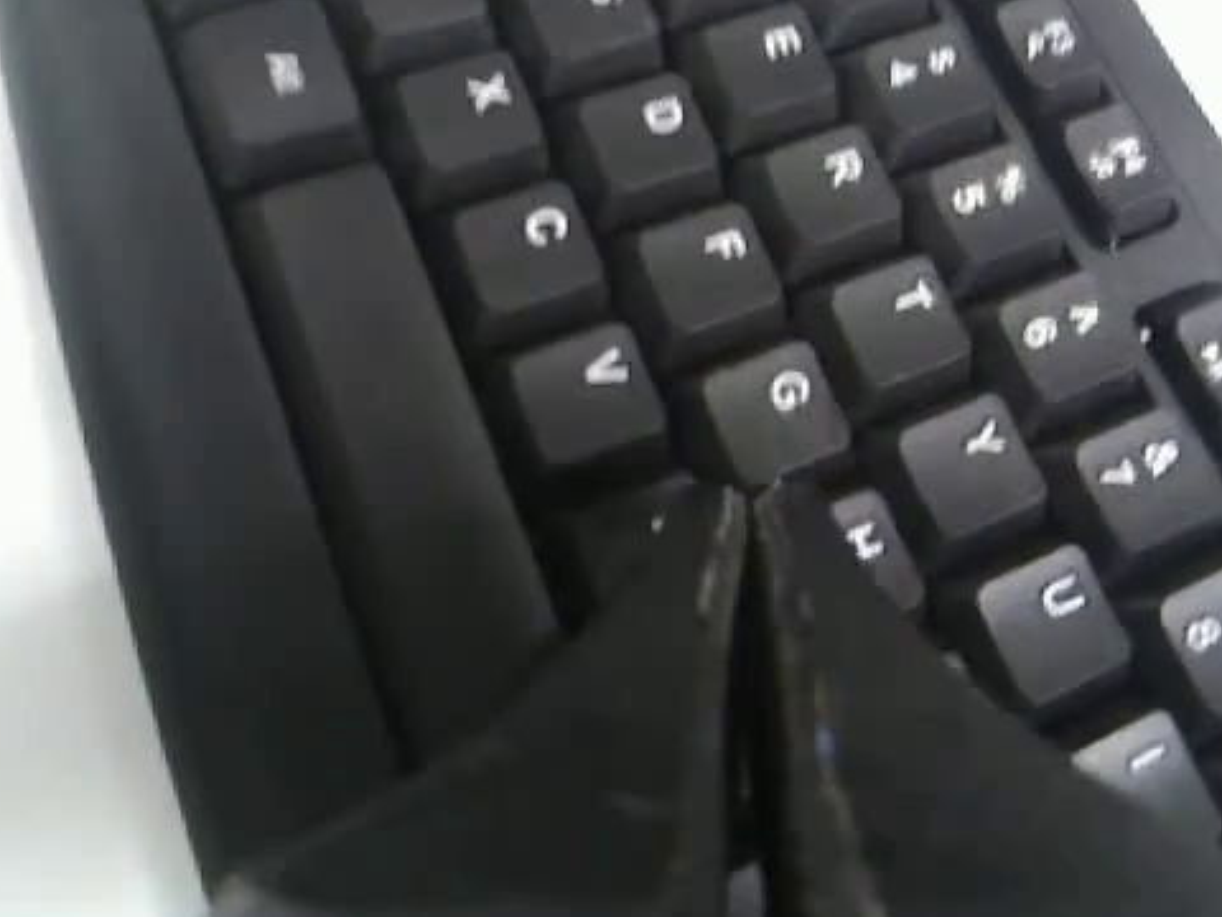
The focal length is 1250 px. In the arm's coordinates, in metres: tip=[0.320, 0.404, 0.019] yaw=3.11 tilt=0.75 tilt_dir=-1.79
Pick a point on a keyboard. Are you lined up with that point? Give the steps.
Keyboard: pixel (548, 126)
Going straight down, the gripper lands at: (722, 655)
Offset right in the image ≈ -0.022 m
Offset up in the image ≈ 0.062 m
Image right, in the arm's axes = (cos(yaw), sin(yaw)) = (cos(3.11), sin(3.11)) = (-1.000, 0.032)
Image up, in the arm's axes = (-sin(yaw), cos(yaw)) = (-0.032, -1.000)
Move = offset right × image right + offset up × image up = -0.022 × (-1.000, 0.032) + 0.062 × (-0.032, -1.000) = (0.020, -0.063) m
Target = tip + move = (0.320, 0.404) + (0.020, -0.063) = (0.340, 0.341) m
Distance to move = √(0.020² + (-0.063)²) = 0.066 m
Lined up (within 0.02 m)? 0.066 ≥ 0.02, so no
